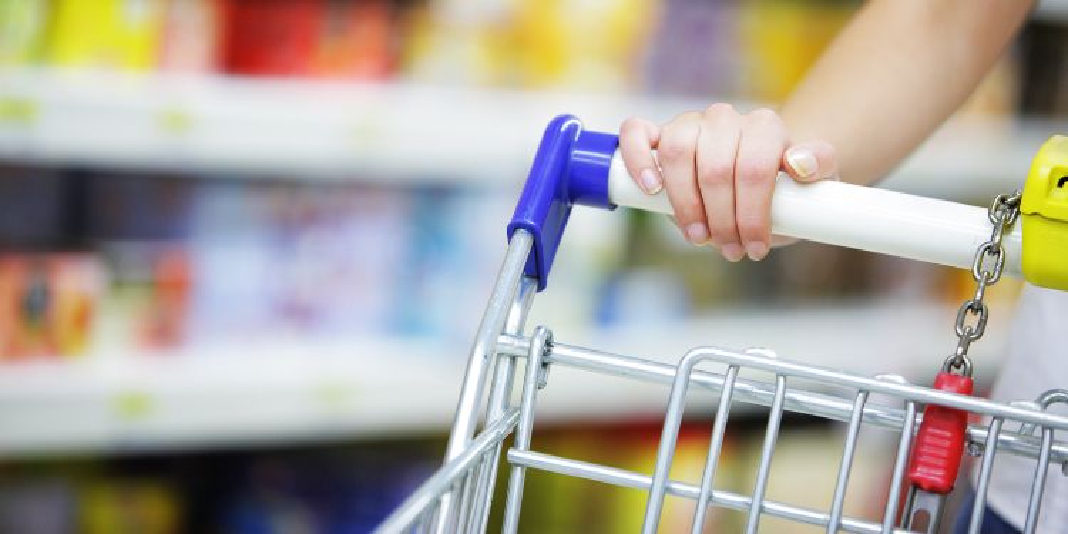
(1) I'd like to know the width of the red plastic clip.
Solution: 18 mm
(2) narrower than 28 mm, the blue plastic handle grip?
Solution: no
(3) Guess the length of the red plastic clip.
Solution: 45 mm
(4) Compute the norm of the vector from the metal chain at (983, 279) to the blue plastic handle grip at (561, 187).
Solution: 182 mm
